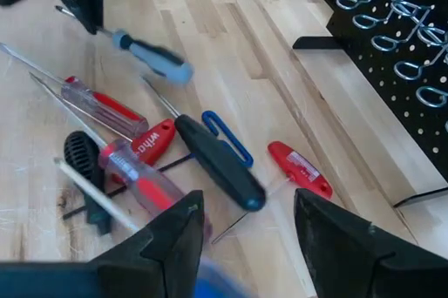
length of the red key near (x=302, y=172): 7.7 cm
width of the red key near (x=302, y=172): 2.4 cm
the black handle near (x=232, y=175) breadth: 2.9 cm
distance between the black handle near (x=232, y=175) and the red key near (x=302, y=172): 8.0 cm
greater camera distance (the black handle near (x=232, y=175), the red key near (x=302, y=172)): The red key
